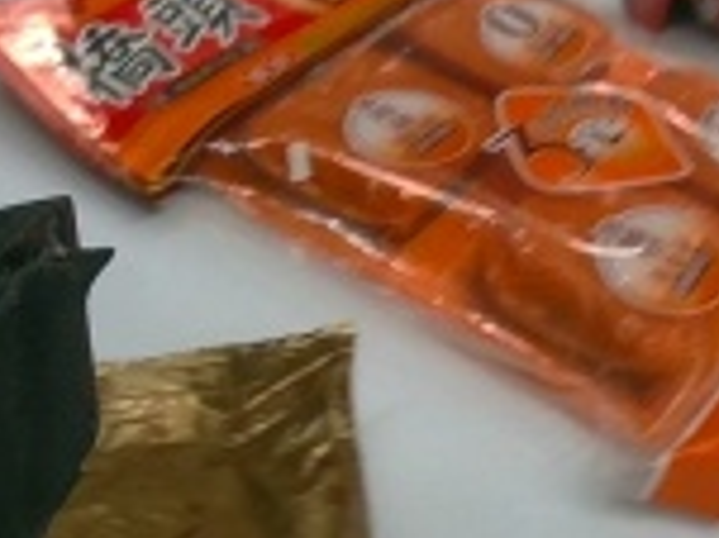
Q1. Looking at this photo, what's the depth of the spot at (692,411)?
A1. 234mm.

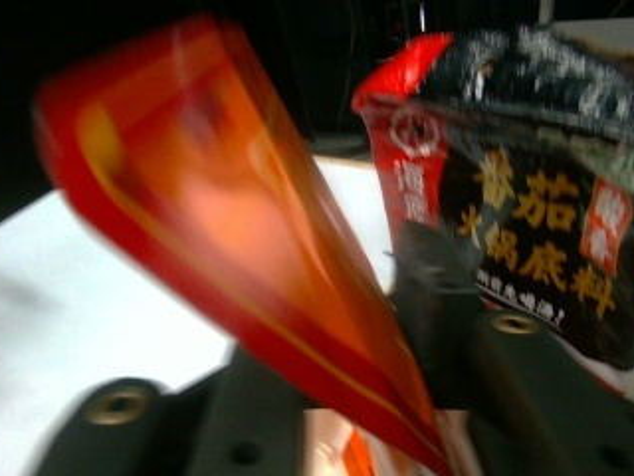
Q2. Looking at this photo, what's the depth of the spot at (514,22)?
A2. 1833mm.

